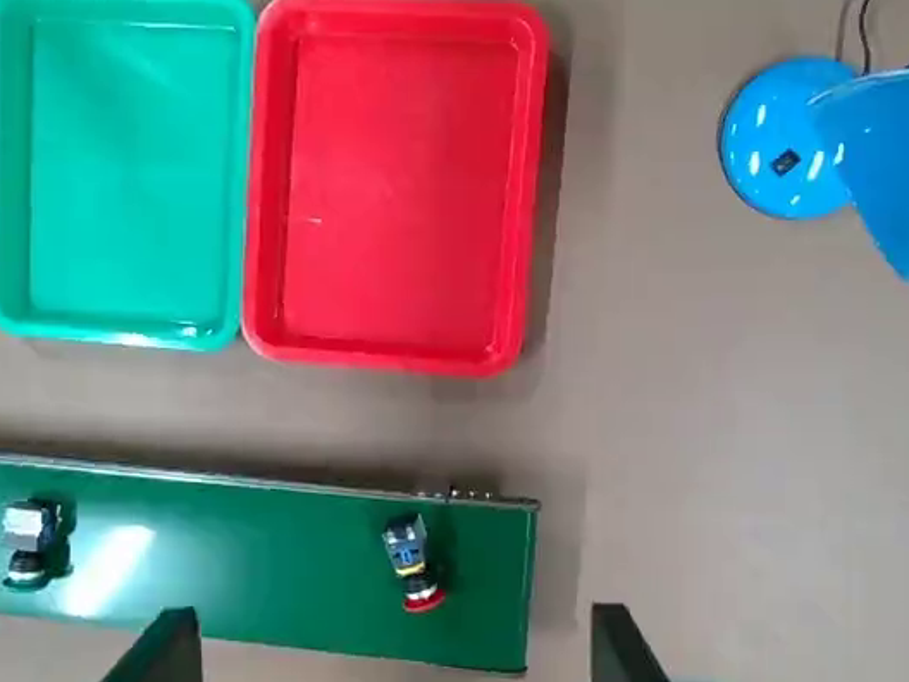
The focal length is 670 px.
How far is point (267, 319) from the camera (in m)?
0.64
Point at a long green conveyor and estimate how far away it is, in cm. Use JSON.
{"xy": [281, 562], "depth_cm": 60.5}
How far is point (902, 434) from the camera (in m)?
0.61
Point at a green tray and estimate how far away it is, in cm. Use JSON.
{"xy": [119, 83], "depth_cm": 64.2}
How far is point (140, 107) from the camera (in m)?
0.64
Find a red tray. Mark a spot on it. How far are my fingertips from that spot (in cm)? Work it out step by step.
Where the fingertips would meet: at (401, 608), depth ≈ 15.6 cm
Red tray: at (398, 114), depth ≈ 62.1 cm
Forward = object depth − fingertip depth = 62.1 − 15.6 = 46.5 cm
Right of the fingertips ≈ -2.8 cm
Down from the fingertips ≈ -29.8 cm
Distance = √(forward² + right² + down²) = √(46.5² + (-2.8)² + (-29.8)²) = 55.3 cm
